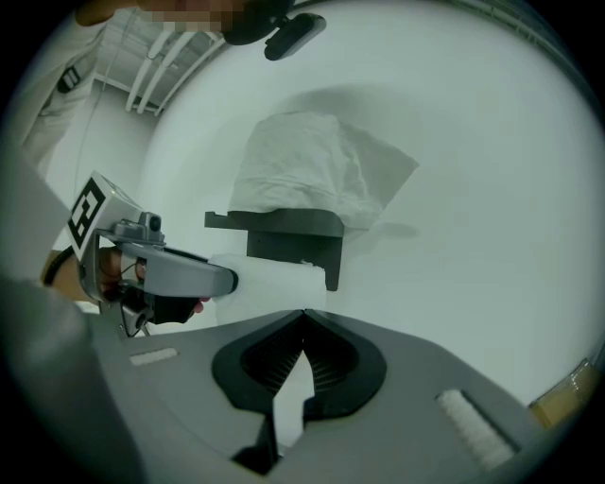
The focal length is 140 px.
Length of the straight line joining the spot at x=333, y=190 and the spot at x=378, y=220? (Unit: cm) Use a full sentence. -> Measured point to point, the spot at x=333, y=190 and the spot at x=378, y=220 are 8.2 cm apart.
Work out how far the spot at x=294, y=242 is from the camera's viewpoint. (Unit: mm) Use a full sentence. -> The distance from the camera to the spot at x=294, y=242 is 215 mm.
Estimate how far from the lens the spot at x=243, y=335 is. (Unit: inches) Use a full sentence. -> The z-distance from the camera to the spot at x=243, y=335 is 2.5 in.
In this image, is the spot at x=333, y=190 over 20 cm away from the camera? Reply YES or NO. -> NO
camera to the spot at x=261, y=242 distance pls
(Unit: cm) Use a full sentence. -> The camera is separated from the spot at x=261, y=242 by 24.0 cm.
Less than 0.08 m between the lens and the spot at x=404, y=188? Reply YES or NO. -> NO
